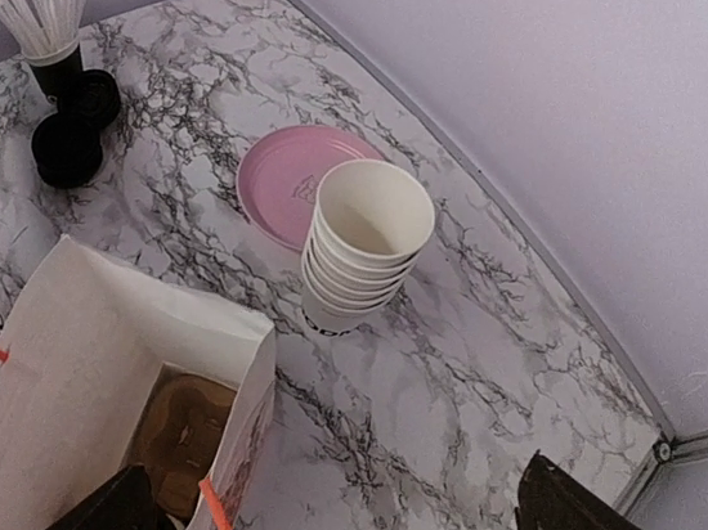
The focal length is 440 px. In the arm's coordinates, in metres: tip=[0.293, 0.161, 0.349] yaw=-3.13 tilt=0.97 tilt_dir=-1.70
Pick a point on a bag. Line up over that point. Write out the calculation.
Bag: at (93, 329)
Where the gripper would land: (263, 490)
Offset right in the picture ~ -0.115 m
Offset up in the picture ~ 0.082 m
Picture right, in the arm's axes = (cos(yaw), sin(yaw)) = (cos(-3.13), sin(-3.13)) = (-1.000, -0.012)
Picture up, in the arm's axes = (-sin(yaw), cos(yaw)) = (0.012, -1.000)
Move = offset right * picture right + offset up * picture up = -0.115 * (-1.000, -0.012) + 0.082 * (0.012, -1.000) = (0.116, -0.081) m
Target = tip + move = (0.293, 0.161) + (0.116, -0.081) = (0.409, 0.080) m
Length of the move = sqrt(0.116**2 + (-0.081)**2) = 0.141 m
Lined up already (within 0.02 m)? 0.141 >= 0.02, so no
